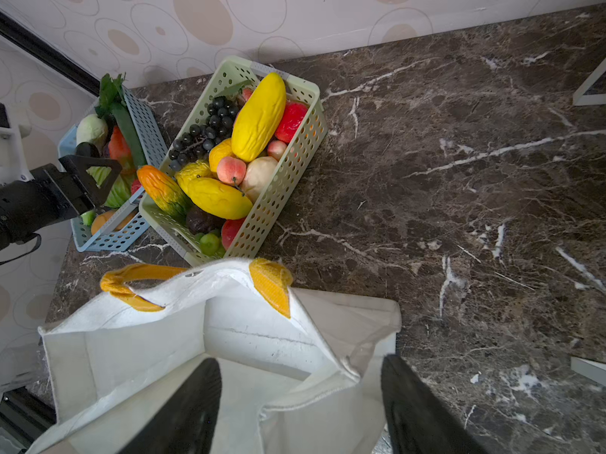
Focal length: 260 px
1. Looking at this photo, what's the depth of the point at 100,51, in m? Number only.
0.58
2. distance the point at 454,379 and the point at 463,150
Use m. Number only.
0.27
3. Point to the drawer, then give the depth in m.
drawer not found
